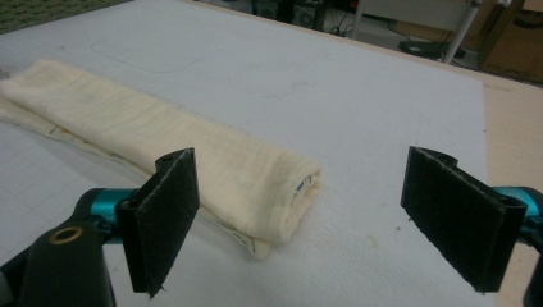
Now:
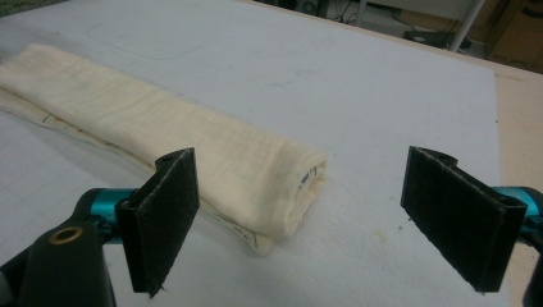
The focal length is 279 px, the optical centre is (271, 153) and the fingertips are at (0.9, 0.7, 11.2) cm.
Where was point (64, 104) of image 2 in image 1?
[71, 116]
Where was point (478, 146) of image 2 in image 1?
[467, 154]
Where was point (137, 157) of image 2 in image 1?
[141, 167]
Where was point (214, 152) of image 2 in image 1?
[214, 162]
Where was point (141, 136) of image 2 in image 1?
[145, 147]
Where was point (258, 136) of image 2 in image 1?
[255, 146]
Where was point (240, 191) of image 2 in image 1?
[238, 198]
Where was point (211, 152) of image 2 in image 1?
[211, 162]
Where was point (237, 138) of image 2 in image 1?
[236, 148]
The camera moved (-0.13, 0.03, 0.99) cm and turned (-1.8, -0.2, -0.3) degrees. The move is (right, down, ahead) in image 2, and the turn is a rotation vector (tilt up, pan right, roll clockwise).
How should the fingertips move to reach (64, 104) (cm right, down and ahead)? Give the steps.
Same point in image 1: (71, 116)
Lens distortion: small
Without the rotation = (71, 116) rotated by (1.8, 0.2, 0.3) degrees = (72, 106)
Disparity in x = 72 - 64 = 8 px, too small to triangulate
Depth by eye ≈ 21.0 cm
Right of the camera = (x - centre x) · depth / focal length = (64 - 271) · 21.0 / 279 = -15.6 cm
Down from the camera = (y - centre y) · depth / focal length = (104 - 153) · 21.0 / 279 = -3.7 cm
From the fingertips = (right, down, depth) - fingertips = (-15.6, -3.7, 21.0) - (0.9, 0.7, 11.2) = (-16.5, -4.4, 9.8) cm
Would the fingertips close on that exact spot? no
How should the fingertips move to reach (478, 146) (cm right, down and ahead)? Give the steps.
Same point in image 1: (467, 154)
Lens distortion: small
Without the rotation = (467, 154) rotated by (1.8, 0.2, 0.3) degrees = (469, 146)
Disparity in x = 469 - 478 = -9 px, too small to triangulate
Depth by eye ≈ 24.0 cm
Right of the camera ≈ 18.0 cm
Down from the camera ≈ -0.6 cm
From the fingertips = (right, down, depth) - fingertips = (18.0, -0.6, 24.0) - (0.9, 0.7, 11.2) = (17.1, -1.3, 12.8) cm
Would the fingertips close on that exact spot? no
